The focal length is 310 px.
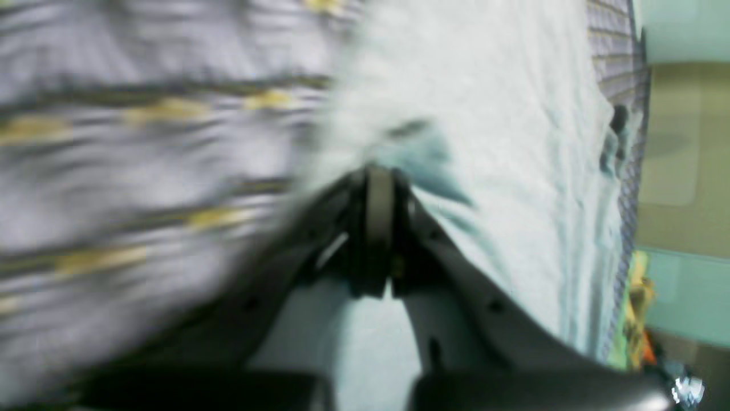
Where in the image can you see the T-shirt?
(514, 115)

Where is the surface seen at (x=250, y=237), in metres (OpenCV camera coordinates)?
(-0.033, 0.008, 0.084)

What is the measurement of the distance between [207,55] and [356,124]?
1.89 inches

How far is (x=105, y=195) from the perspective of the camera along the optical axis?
62mm

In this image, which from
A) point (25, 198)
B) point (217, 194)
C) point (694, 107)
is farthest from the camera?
point (694, 107)

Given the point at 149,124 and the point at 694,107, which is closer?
the point at 149,124

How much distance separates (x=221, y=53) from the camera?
0.072m

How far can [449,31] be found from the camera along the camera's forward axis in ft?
0.440

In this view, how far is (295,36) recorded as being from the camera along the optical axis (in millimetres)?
84

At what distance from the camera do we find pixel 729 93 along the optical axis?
1.970 feet

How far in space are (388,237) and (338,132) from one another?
37mm

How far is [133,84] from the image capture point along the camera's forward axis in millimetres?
62

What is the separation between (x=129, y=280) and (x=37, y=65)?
4.4cm

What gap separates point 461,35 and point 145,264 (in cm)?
14.8

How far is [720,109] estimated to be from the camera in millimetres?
614

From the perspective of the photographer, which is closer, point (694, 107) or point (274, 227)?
point (274, 227)

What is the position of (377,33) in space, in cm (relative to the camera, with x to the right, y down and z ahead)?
(0.2, -6.0, 10.5)

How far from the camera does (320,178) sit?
0.319 ft
